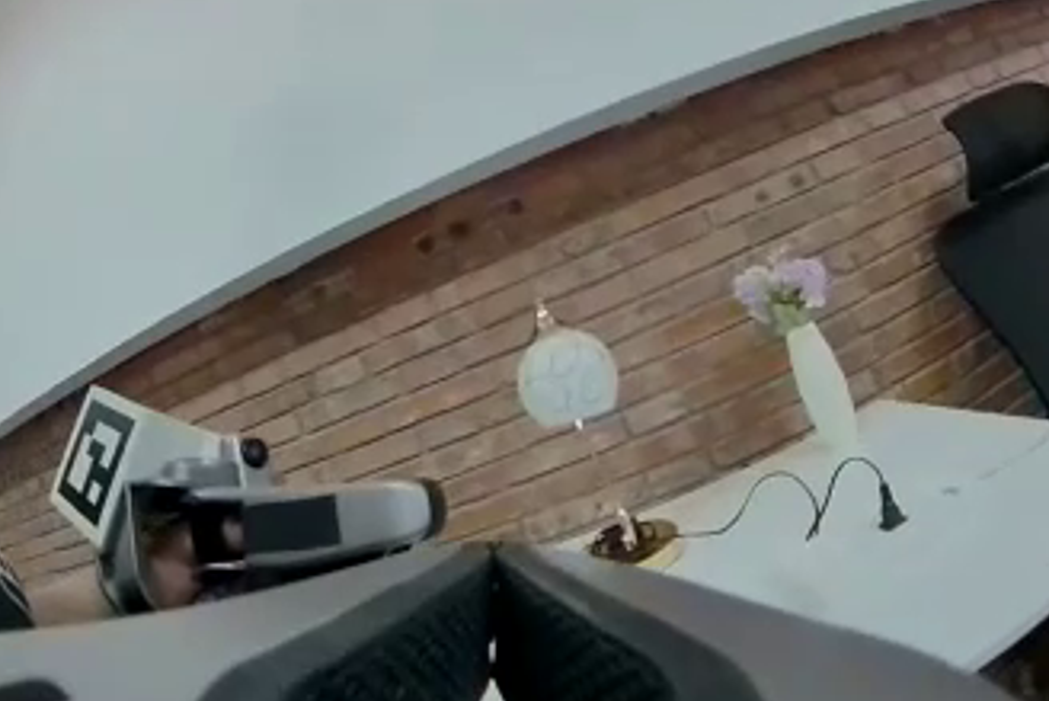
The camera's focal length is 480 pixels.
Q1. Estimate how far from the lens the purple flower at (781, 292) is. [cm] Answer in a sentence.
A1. From the viewpoint of this photo, the purple flower at (781, 292) is 68.6 cm away.

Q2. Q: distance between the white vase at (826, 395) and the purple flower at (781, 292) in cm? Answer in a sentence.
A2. The Euclidean distance from the white vase at (826, 395) to the purple flower at (781, 292) measures 18.3 cm.

